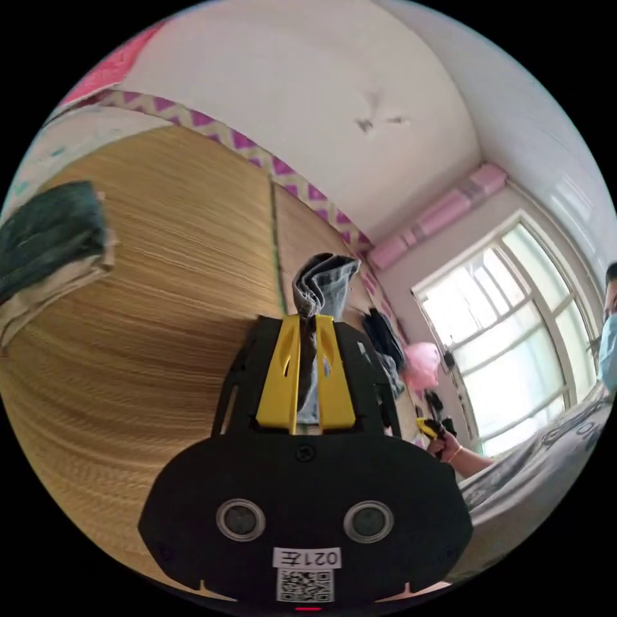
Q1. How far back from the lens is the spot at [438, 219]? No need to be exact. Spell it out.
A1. One hundred forty-nine centimetres.

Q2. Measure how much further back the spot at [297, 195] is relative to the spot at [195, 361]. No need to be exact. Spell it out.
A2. One hundred twelve centimetres.

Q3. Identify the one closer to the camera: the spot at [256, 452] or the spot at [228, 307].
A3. The spot at [256, 452].

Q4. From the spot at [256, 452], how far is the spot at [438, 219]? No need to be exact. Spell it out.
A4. Two hundred twenty-six centimetres.

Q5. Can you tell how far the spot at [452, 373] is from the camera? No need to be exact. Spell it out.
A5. One hundred thirty centimetres.

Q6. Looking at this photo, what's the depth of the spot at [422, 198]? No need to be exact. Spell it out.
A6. One hundred fifty-six centimetres.

